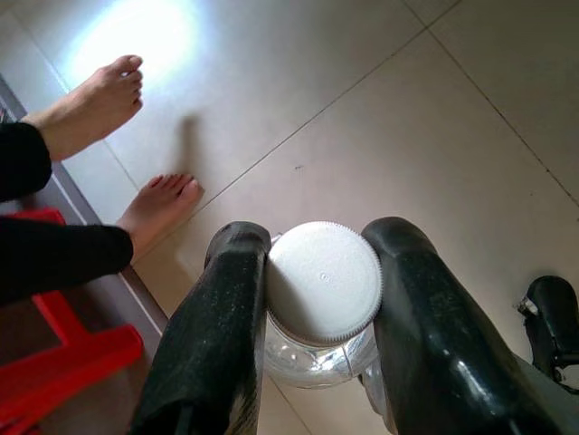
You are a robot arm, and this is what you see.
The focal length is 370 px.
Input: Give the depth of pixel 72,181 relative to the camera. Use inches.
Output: Roughly 28.5 inches from the viewpoint.
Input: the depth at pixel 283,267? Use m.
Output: Pixel 283,267 sits about 0.082 metres away.
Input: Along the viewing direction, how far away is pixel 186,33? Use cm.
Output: Looks like 70.4 centimetres.
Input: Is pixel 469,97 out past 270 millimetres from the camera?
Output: Yes
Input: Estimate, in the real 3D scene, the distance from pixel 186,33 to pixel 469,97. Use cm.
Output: Best guess: 53.7 centimetres.
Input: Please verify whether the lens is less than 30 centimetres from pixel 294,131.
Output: No
